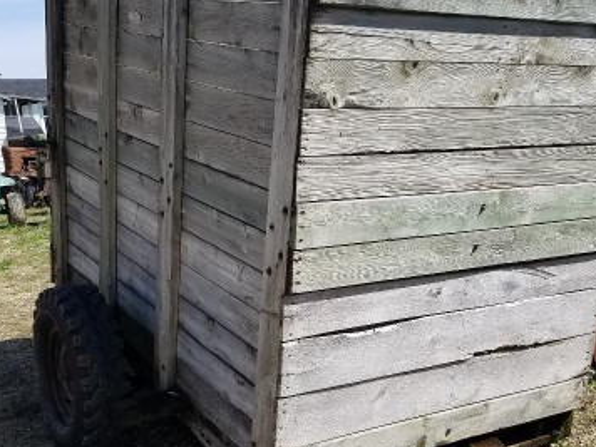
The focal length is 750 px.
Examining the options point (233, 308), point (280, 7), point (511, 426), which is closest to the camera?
point (280, 7)

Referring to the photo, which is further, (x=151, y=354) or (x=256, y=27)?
(x=151, y=354)

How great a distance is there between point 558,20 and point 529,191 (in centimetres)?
81

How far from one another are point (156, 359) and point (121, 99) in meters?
1.50

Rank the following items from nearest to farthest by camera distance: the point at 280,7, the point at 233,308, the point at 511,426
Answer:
the point at 280,7, the point at 233,308, the point at 511,426

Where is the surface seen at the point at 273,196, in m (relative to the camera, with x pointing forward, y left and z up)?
(3.12, 0.10, 0.11)

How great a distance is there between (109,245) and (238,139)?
173 centimetres

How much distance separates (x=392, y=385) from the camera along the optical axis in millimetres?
3652

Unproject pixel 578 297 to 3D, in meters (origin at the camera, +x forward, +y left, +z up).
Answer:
(4.17, -1.57, -0.41)

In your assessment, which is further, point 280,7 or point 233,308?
point 233,308

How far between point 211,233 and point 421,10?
4.64ft

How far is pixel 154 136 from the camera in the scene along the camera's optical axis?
4.05 meters

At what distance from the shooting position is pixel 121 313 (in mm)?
4781

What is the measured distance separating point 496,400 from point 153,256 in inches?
81.5

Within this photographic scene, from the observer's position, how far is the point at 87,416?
13.5ft

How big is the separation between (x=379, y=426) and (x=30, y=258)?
8.76 metres

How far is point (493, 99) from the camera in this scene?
3467 mm

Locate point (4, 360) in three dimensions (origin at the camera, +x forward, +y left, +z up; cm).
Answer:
(639, 251, -117)

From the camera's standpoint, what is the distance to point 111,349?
4.13m

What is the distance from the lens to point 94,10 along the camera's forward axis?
15.0 feet

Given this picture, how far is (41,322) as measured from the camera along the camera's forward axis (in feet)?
15.5

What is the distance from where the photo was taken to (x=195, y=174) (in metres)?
3.77
